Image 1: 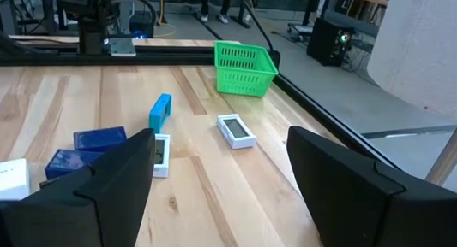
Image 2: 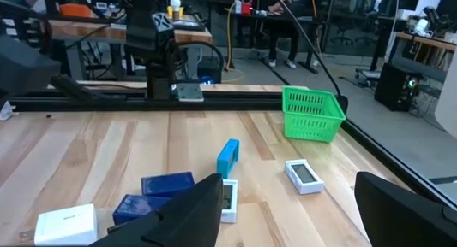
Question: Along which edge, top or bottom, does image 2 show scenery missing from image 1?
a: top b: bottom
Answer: a

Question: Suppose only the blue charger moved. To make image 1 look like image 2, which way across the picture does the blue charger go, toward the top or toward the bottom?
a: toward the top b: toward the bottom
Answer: b

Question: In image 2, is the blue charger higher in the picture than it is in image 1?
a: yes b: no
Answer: b

